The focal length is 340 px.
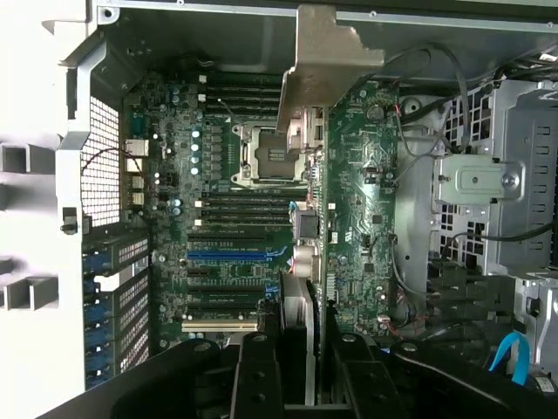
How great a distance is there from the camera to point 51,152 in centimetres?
38.7

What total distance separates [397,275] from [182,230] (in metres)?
0.254

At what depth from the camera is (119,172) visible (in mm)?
346

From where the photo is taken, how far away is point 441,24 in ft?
0.836

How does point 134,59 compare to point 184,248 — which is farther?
point 184,248

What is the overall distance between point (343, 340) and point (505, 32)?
0.954 ft

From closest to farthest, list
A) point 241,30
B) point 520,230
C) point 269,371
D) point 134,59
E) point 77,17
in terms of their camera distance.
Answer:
point 269,371 < point 77,17 < point 241,30 < point 134,59 < point 520,230

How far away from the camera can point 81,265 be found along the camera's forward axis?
24.1 centimetres

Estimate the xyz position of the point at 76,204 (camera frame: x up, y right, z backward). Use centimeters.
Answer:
(0.6, -14.2, -23.9)

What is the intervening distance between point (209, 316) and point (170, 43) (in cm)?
28.8

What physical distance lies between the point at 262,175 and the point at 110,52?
0.622 feet

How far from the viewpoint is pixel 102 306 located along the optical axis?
28.0cm

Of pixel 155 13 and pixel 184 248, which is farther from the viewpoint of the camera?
pixel 184 248

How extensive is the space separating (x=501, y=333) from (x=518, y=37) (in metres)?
0.270

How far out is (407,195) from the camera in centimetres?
41.7

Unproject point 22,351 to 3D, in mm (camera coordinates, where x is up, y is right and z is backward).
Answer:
(-164, -305, -404)

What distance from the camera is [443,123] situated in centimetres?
41.7

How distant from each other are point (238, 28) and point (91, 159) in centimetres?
15.7

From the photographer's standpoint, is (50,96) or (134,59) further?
(50,96)

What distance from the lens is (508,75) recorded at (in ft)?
1.164

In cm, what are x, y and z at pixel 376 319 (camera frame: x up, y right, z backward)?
(-12.8, 11.9, -41.3)

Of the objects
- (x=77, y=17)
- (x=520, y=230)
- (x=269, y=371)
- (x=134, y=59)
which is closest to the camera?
(x=269, y=371)

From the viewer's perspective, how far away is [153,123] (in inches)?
15.04
